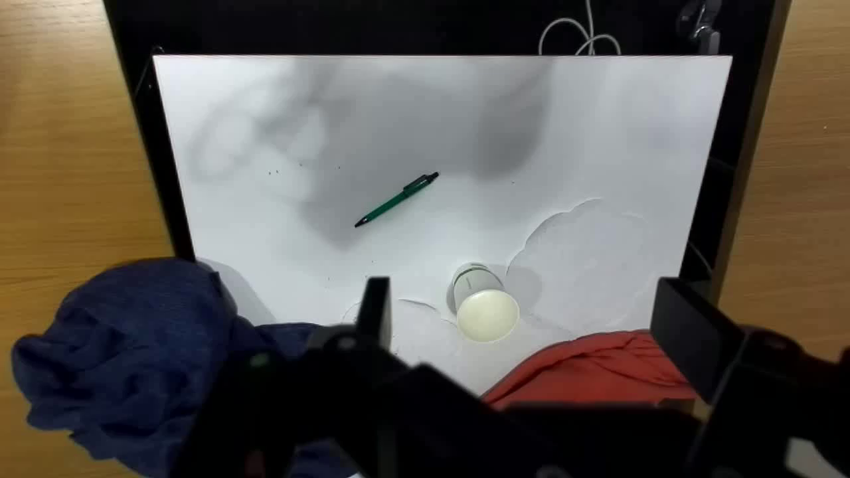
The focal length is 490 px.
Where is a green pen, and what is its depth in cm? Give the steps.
Position in the image: (426, 178)
Edge pixels: (355, 227), (437, 172)
Span in pixels = sqrt((437 - 355)**2 + (227 - 172)**2) = 99 px
True span ~ 14.3 cm
Depth = focal length * true span / span in pixels = 490 * 14.3 / 99 = 70.8 cm
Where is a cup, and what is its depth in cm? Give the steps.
Position in the image: (488, 307)
Edge pixels: (457, 320), (503, 286)
Span in pixels = sqrt((503 - 457)**2 + (320 - 286)**2) = 57 px
True span ~ 7.9 cm
Depth = focal length * true span / span in pixels = 490 * 7.9 / 57 = 67.9 cm
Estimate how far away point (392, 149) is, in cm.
66.7
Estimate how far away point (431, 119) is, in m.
0.661
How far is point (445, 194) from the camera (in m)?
0.710
